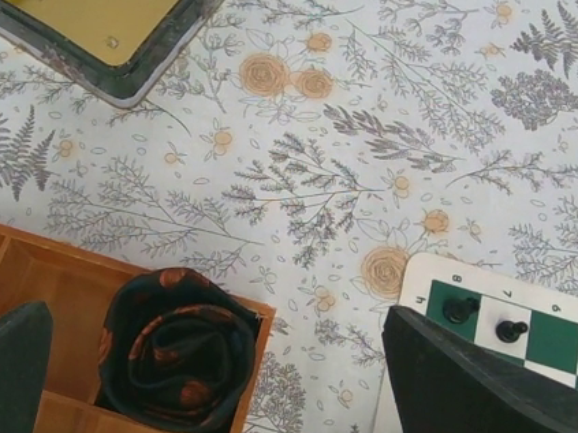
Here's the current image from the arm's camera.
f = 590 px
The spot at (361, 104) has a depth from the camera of 475 millimeters.
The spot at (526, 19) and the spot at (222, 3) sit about 259 millimeters from each other.
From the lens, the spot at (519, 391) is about 92 millimeters away.
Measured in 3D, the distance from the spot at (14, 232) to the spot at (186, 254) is 117 millimeters.
